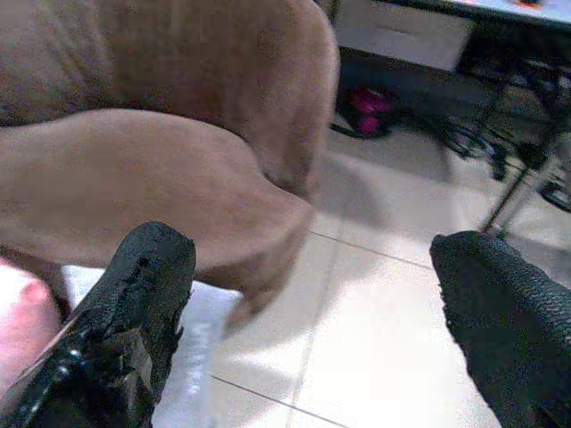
<question>Find the depth of the grey pillow at (192, 358). Use centimetres. Just the number.</question>
<answer>56.3</answer>
<question>Now determine: point (331, 341) or point (383, 252), which is farther from the camera?</question>
<answer>point (383, 252)</answer>
<question>Where along the depth axis is point (308, 285), counting from the camera? Use centimetres. Just the number.</question>
<answer>104.0</answer>
<question>What is the depth value of point (544, 165)? Use centimetres. Just the number.</question>
<answer>110.3</answer>
<question>distance from camera to point (307, 186)? Use centimetres. Just the number.</question>
<answer>75.7</answer>
<question>Range to point (67, 100)? Use centimetres. Just the number.</question>
<answer>88.8</answer>
<question>Depth estimate for point (329, 77), please. Use centimetres. Just the number.</question>
<answer>68.2</answer>
<question>How distant is the grey pillow at (192, 358) from point (329, 77)? Use centimetres. Just the number.</question>
<answer>54.6</answer>
